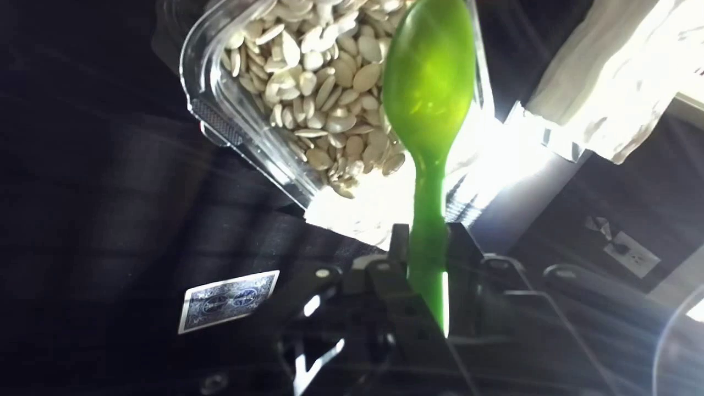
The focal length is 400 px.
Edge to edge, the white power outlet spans seven centimetres.
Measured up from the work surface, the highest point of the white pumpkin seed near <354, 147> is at five centimetres.
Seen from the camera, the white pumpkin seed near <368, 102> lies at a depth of twenty-six centimetres.
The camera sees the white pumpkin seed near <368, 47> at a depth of twenty-four centimetres.
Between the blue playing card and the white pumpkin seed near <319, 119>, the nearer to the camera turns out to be the white pumpkin seed.
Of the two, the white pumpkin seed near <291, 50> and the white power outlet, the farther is the white power outlet.
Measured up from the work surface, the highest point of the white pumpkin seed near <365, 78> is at four centimetres.
